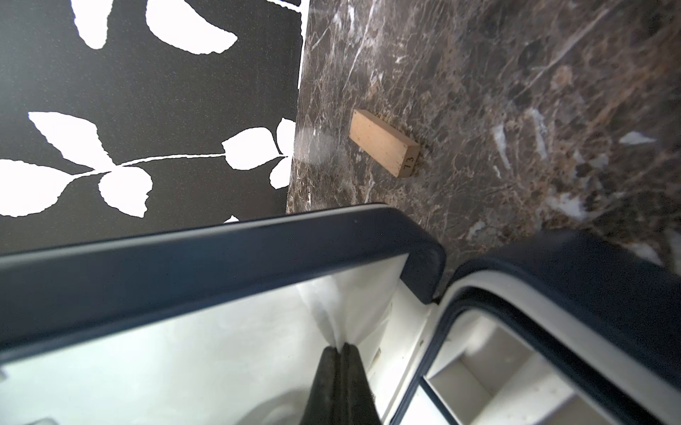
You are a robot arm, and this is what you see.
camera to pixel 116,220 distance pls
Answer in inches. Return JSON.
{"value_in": 14.8}

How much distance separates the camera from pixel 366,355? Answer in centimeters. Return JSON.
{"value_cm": 11.7}

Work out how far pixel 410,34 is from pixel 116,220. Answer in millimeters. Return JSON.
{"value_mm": 470}

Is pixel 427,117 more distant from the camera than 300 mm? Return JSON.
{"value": false}

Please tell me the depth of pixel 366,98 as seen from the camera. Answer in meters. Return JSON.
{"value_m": 0.218}

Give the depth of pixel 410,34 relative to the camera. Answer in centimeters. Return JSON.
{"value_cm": 16.8}

